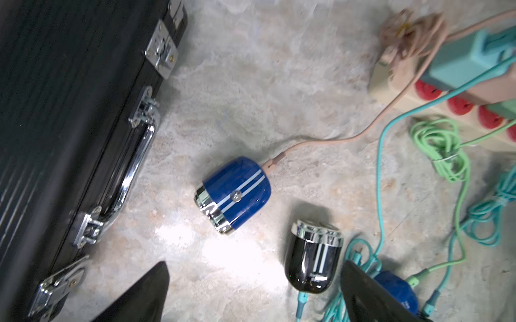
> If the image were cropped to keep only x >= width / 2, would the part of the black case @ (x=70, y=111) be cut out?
yes
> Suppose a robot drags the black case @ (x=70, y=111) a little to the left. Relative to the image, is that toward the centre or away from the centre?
away from the centre
